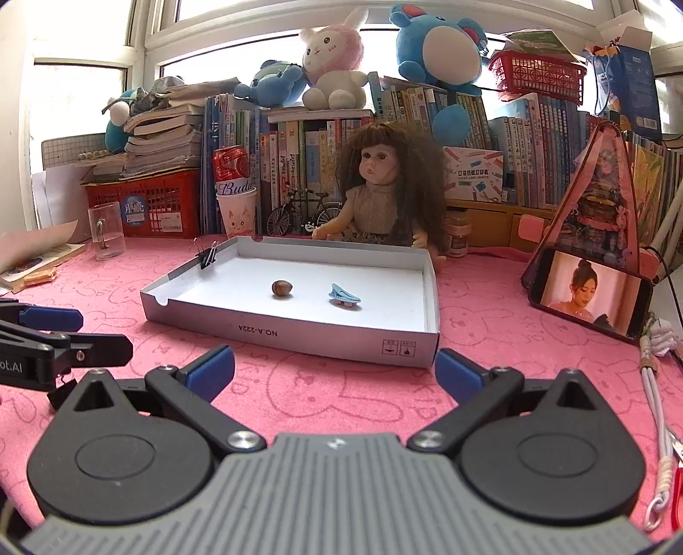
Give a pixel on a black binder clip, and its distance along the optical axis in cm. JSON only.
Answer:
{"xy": [208, 255], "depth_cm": 41.2}

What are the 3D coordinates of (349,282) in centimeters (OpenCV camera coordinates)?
(1.4, 1.3, 40.9)

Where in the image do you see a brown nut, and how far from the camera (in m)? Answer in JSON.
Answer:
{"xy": [282, 288], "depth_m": 0.363}

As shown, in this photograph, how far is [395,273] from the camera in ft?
1.423

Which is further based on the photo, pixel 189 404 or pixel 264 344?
pixel 264 344

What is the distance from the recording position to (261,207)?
0.636 metres

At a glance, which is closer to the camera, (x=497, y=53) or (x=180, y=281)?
(x=180, y=281)

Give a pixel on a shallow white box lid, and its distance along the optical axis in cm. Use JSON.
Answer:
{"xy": [295, 334], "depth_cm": 26.0}

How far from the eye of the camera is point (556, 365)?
0.237 meters

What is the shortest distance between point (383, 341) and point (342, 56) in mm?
598

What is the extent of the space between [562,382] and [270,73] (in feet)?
2.410

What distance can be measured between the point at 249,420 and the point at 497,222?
0.520 meters

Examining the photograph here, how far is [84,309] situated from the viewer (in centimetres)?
31.6

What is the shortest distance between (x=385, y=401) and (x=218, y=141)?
0.572 metres

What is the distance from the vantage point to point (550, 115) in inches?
18.35

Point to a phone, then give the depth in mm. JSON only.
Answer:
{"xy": [591, 295], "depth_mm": 292}

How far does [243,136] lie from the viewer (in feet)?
1.923

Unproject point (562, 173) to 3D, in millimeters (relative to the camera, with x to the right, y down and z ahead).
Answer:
(450, -197, 501)

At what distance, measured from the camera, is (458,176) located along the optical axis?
527mm

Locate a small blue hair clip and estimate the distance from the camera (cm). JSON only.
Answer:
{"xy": [345, 296], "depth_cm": 34.8}

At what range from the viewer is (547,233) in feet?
1.129

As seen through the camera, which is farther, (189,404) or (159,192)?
(159,192)
